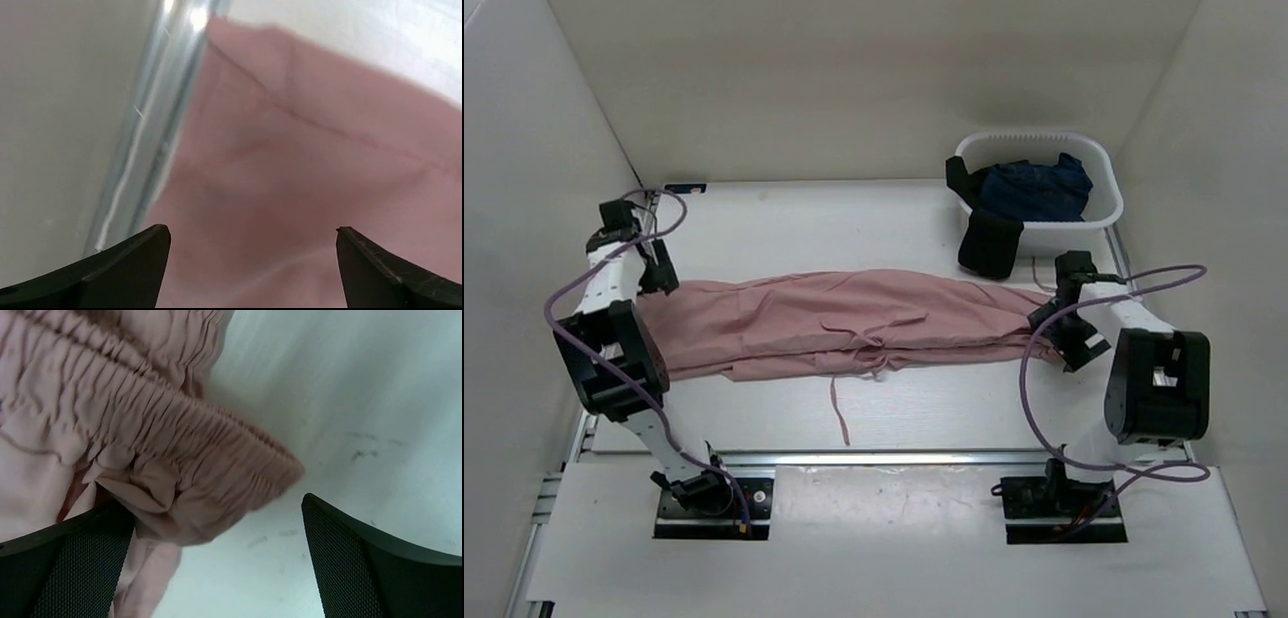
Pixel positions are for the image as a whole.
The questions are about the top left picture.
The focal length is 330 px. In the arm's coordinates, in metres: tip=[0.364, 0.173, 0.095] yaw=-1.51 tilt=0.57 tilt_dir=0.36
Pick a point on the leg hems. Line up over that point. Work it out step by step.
Leg hems: at (261, 151)
Going straight down, the gripper lands at: (279, 177)
Error right in the image ≈ -0.014 m
Error up in the image ≈ 0.019 m
Image right, in the arm's axes = (cos(yaw), sin(yaw)) = (cos(-1.51), sin(-1.51)) = (0.061, -0.998)
Image up, in the arm's axes = (-sin(yaw), cos(yaw)) = (0.998, 0.061)
Move = error right × image right + error up × image up = -0.014 × (0.061, -0.998) + 0.019 × (0.998, 0.061) = (0.018, 0.015) m
Goal = tip + move = (0.364, 0.173) + (0.018, 0.015) = (0.382, 0.188) m
Length of the move = √(0.018² + 0.015²) = 0.023 m
Lined up before moving (within 0.02 m)? 0.023 ≥ 0.02, so no
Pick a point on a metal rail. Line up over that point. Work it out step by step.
Metal rail: at (162, 96)
Going straight down, the gripper lands at: (279, 177)
Error right in the image ≈ -0.087 m
Error up in the image ≈ 0.054 m
Image right, in the arm's axes = (cos(yaw), sin(yaw)) = (cos(-1.51), sin(-1.51)) = (0.061, -0.998)
Image up, in the arm's axes = (-sin(yaw), cos(yaw)) = (0.998, 0.061)
Move = error right × image right + error up × image up = -0.087 × (0.061, -0.998) + 0.054 × (0.998, 0.061) = (0.049, 0.090) m
Goal = tip + move = (0.364, 0.173) + (0.049, 0.090) = (0.413, 0.263) m
Length of the move = √(0.049² + 0.090²) = 0.102 m
Lined up before moving (within 0.02 m)? 0.102 ≥ 0.02, so no
